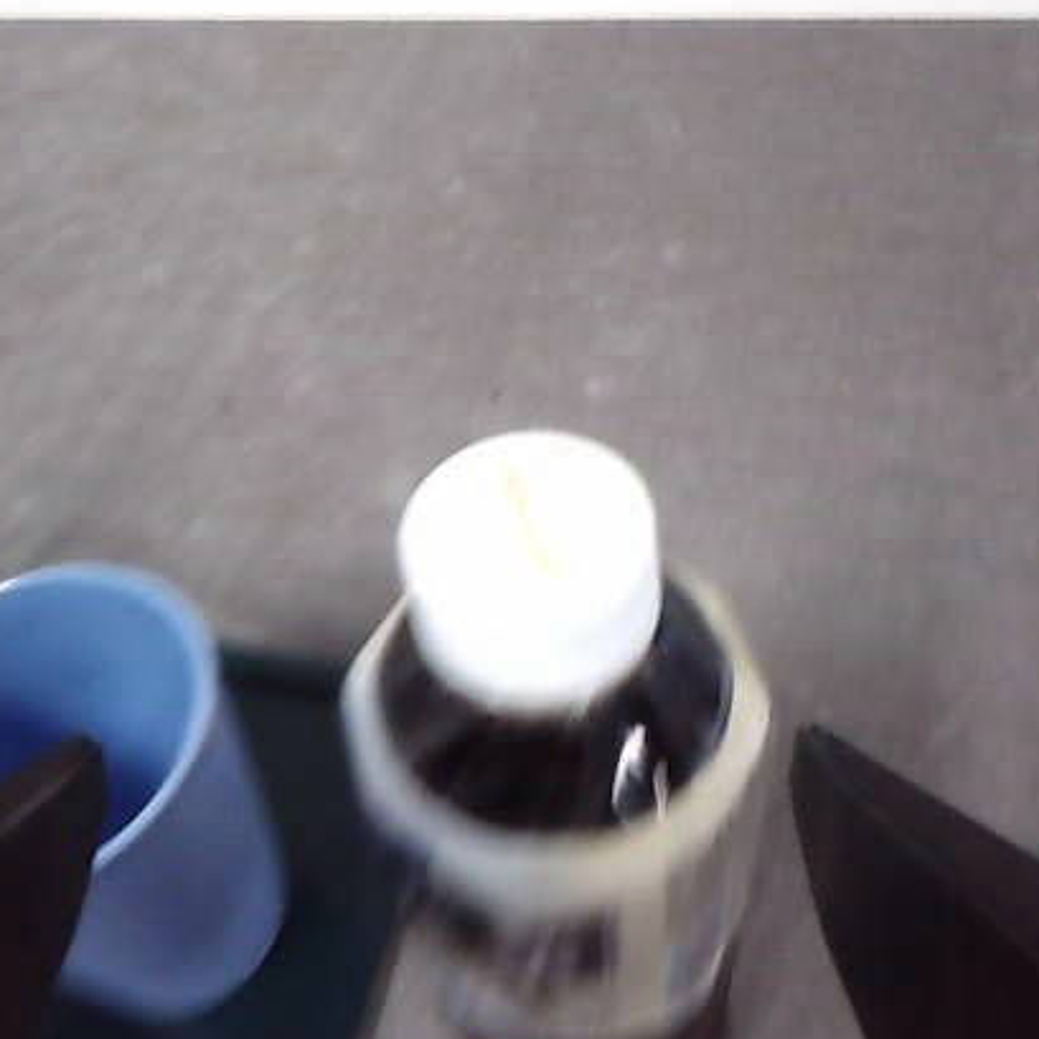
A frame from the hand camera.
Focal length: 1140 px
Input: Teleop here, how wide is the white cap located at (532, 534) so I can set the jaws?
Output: about 3.0 cm
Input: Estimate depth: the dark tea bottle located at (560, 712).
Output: about 13.9 cm
